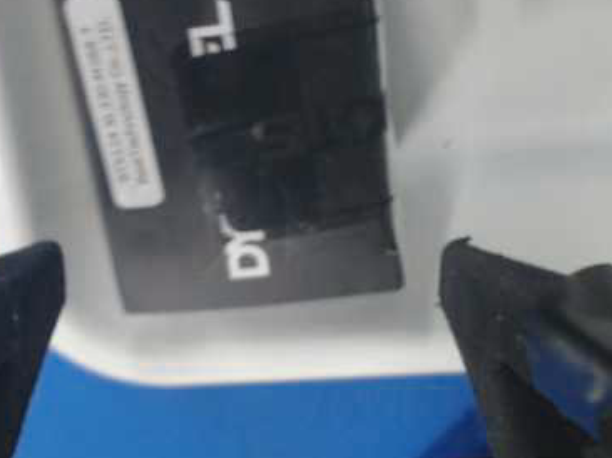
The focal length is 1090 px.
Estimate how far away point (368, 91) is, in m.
0.159
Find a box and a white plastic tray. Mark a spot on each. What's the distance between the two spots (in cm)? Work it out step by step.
Box: pixel (246, 104), depth ≈ 16.1 cm
White plastic tray: pixel (581, 29), depth ≈ 21.1 cm
Gap across the image ≈ 6.9 cm
Depth gap = 21.1 − 16.1 = 5.0 cm
Distance = √(gap across the image² + depth gap²) = √(6.9² + 5.0²) = 8.5 cm
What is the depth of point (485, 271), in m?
0.141
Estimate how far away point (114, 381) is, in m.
0.255
